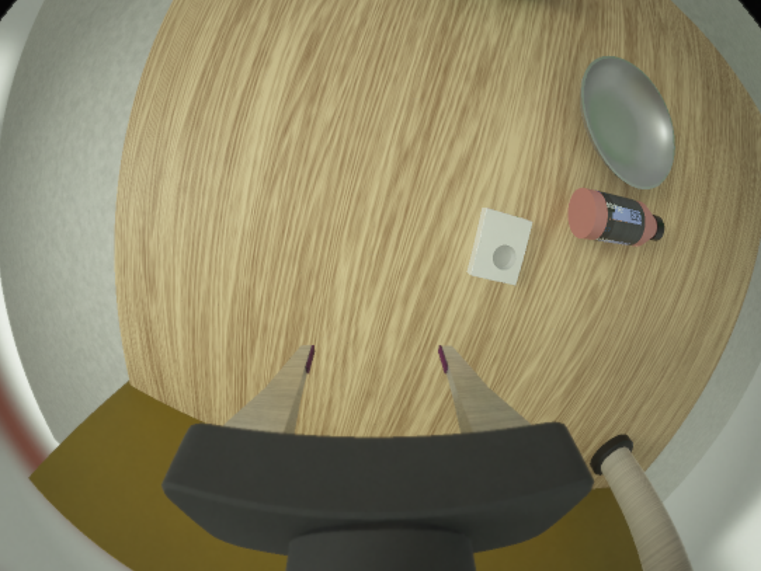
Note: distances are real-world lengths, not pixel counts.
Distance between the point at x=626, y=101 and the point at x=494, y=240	10 inches
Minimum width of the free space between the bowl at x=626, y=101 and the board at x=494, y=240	4 inches
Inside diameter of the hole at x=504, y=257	1 inch
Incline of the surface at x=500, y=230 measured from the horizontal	0°
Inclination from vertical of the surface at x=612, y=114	90°
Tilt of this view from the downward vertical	16°
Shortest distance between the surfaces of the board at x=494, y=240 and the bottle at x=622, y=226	2 inches
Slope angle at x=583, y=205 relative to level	90°
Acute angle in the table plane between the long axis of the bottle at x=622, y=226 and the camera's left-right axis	1°
